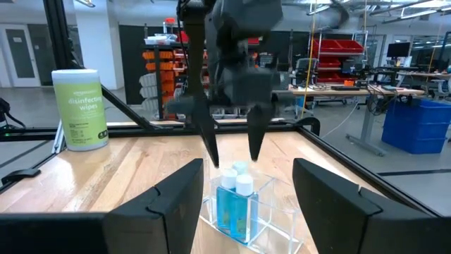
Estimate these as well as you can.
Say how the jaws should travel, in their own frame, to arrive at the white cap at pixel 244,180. Right: 0.013 m, down: 0.115 m, forward: 0.162 m
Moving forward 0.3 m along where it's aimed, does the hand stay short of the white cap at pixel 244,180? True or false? False
